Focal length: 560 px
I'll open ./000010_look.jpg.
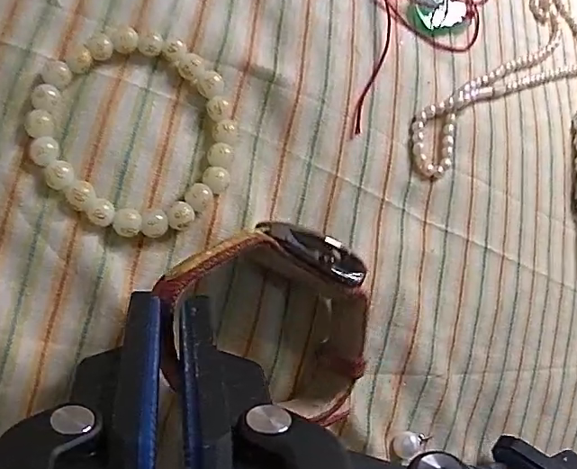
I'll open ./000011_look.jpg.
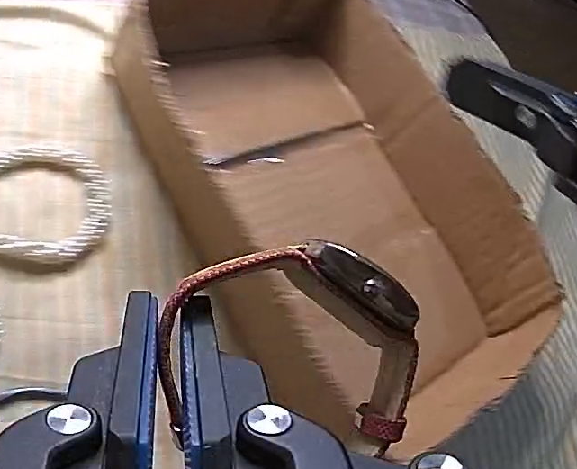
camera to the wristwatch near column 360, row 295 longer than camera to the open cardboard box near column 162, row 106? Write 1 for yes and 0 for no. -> 0
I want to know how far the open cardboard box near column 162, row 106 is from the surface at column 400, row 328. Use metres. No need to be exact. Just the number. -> 0.16
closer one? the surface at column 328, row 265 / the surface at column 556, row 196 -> surface at column 328, row 265
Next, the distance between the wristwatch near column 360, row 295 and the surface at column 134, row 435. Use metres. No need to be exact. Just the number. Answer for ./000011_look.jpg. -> 0.06
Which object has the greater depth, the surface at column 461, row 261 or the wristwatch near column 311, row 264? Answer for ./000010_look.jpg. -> surface at column 461, row 261
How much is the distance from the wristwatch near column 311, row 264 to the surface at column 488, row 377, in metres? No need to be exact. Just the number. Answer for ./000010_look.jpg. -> 0.09
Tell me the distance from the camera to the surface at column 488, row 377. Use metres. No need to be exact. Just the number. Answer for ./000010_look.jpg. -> 0.19
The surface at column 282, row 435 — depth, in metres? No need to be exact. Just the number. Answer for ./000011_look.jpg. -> 0.08
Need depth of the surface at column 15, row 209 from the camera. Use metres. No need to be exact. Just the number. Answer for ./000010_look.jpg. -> 0.13
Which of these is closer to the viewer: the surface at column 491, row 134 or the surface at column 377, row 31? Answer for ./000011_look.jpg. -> surface at column 377, row 31
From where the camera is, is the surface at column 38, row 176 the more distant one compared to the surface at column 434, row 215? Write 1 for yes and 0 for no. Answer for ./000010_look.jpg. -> 0
